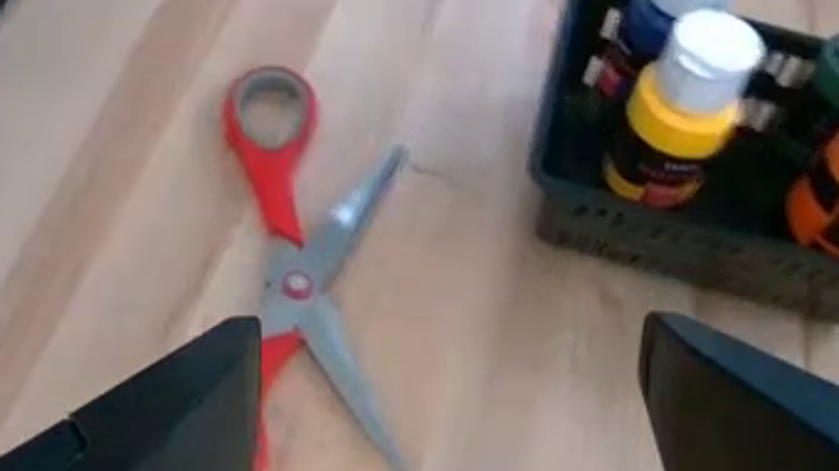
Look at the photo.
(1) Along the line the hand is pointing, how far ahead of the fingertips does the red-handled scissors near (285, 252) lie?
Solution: 18.0 centimetres from the fingertips.
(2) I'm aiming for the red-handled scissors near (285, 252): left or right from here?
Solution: My answer: left.
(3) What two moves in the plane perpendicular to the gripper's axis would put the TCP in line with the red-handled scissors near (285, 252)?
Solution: It's 5.1 centimetres to the left and 5.9 centimetres down in the gripper's frame.
